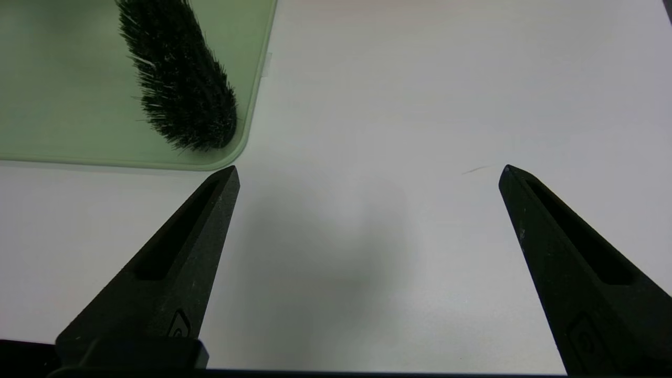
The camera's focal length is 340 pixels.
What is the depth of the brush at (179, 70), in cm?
25.5
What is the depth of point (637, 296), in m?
0.067
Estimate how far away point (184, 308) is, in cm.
7.5
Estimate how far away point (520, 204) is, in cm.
10.2
